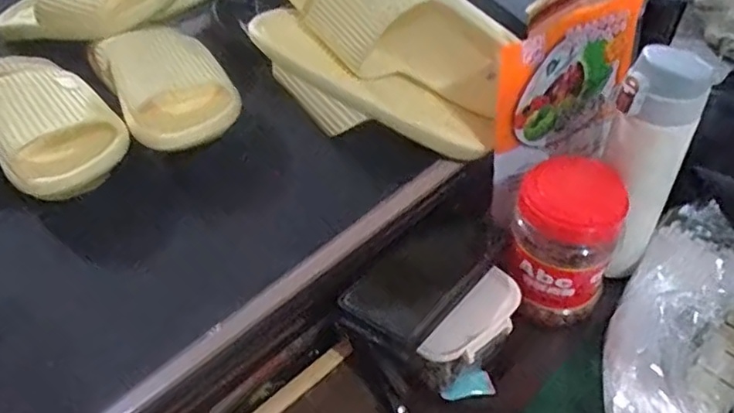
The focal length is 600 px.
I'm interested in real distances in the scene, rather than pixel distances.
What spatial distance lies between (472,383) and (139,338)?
0.308m

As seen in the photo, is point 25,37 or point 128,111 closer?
point 128,111

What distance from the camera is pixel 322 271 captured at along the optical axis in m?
0.494

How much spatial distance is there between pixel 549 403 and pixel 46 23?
0.673 m

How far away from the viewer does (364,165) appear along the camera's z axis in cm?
65.9

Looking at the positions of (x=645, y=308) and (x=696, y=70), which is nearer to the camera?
(x=696, y=70)

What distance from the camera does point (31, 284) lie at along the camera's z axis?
51.4 centimetres

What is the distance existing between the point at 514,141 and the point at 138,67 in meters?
0.342

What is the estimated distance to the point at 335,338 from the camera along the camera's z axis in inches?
21.87

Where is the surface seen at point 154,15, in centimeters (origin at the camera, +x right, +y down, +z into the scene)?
(-24.0, -21.5, 68.1)

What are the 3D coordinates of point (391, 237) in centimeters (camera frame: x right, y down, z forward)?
(2.2, 2.7, 53.9)

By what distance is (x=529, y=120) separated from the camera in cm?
54.8

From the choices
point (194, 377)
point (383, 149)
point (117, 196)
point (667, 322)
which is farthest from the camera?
point (383, 149)

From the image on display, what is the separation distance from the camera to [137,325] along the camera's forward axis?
0.563 meters

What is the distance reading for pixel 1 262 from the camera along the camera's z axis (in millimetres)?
505

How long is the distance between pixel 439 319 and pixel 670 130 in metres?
0.249

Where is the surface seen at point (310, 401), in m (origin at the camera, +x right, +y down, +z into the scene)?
(-0.049, 0.167, 0.518)

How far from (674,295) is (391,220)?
0.850 ft

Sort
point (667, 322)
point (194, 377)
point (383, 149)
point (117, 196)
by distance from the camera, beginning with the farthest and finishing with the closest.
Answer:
point (383, 149) > point (117, 196) > point (667, 322) > point (194, 377)

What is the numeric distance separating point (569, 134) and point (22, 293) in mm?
513

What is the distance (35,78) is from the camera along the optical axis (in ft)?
1.731

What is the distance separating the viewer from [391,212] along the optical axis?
53.3 cm
